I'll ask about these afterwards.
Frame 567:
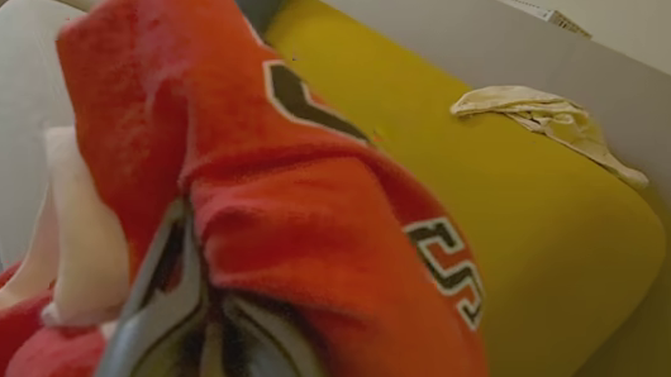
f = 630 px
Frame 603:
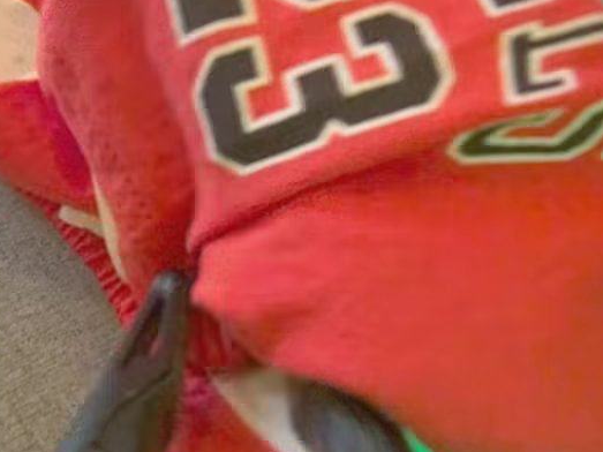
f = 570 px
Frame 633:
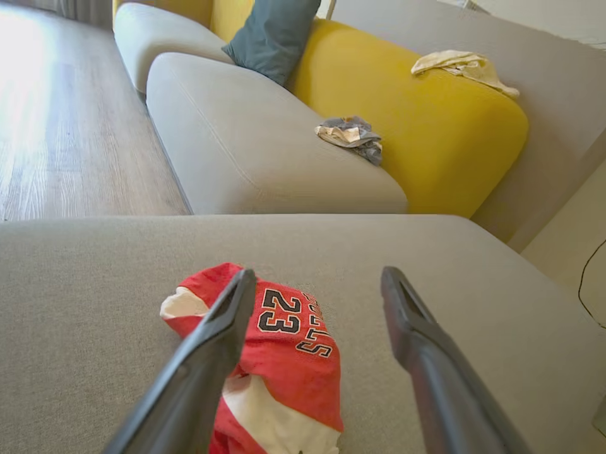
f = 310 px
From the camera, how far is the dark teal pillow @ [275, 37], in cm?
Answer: 140.6
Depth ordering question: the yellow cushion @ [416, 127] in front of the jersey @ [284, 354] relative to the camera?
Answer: No.
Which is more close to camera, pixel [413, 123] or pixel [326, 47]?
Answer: pixel [413, 123]
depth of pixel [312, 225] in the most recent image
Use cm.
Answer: 54.9
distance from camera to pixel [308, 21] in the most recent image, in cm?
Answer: 139.3
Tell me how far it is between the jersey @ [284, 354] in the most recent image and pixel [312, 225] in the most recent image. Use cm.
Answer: 33.7
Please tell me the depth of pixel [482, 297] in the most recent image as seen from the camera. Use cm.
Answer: 54.6
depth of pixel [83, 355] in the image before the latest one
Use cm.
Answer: 12.9
